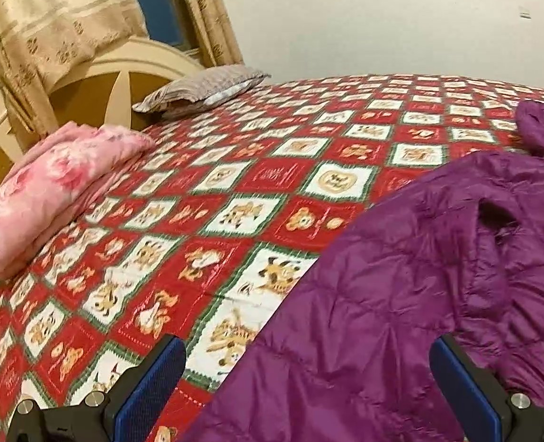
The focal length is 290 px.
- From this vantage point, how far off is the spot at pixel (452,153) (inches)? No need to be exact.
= 14
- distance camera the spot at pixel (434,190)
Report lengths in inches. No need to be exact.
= 9
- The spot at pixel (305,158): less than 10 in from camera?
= no
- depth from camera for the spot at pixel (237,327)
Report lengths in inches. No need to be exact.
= 9
